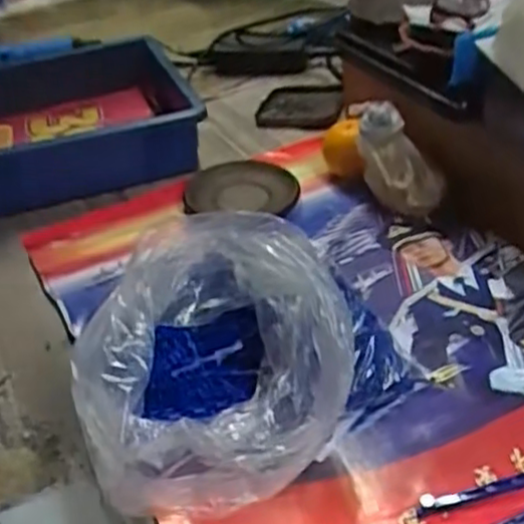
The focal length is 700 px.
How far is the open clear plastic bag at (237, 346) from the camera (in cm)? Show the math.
Edge pixels: (71, 367), (405, 370)
Actual span ~ 20.5 cm
Span in the image = sqrt((405 - 71)**2 + (370 - 367)**2) = 334 px
Distance = focal length * actual span / span in the image = 700 * 20.5 / 334 = 43.0 cm
